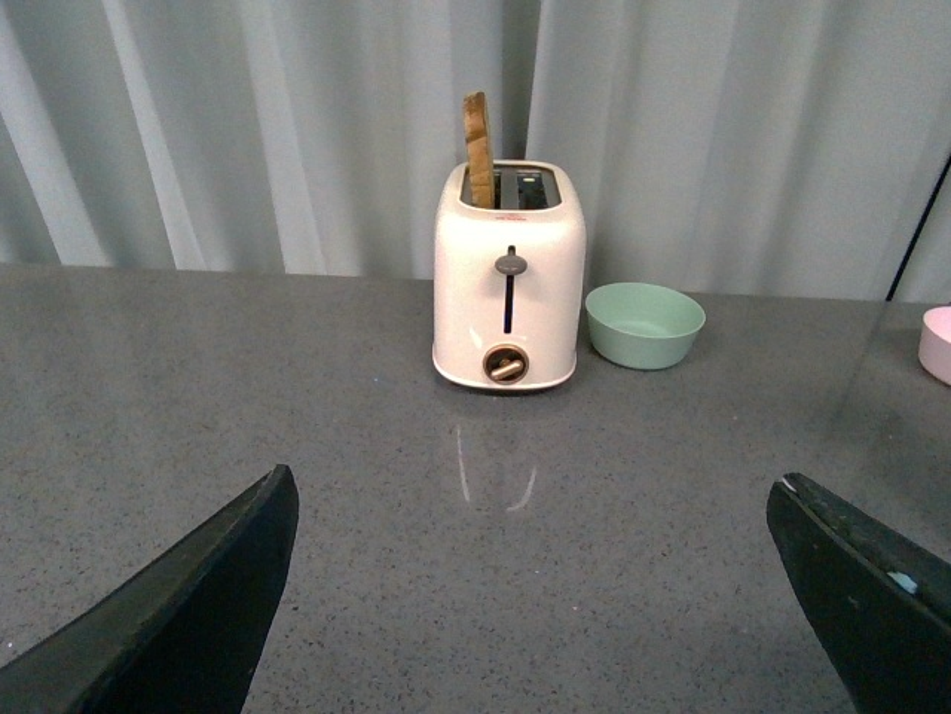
- jaw tip to the toaster located at column 510, row 259 distance: 36.3 cm
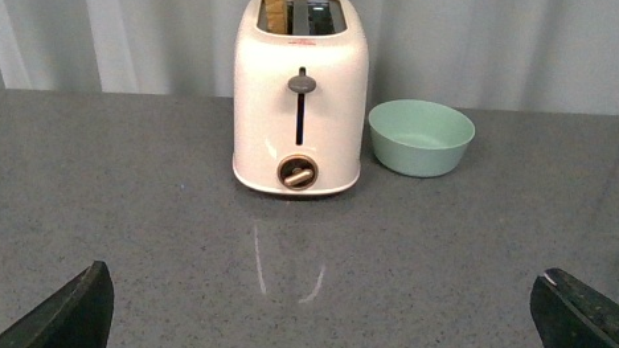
- jaw tip to the toaster located at column 302, row 80 distance: 36.4 cm
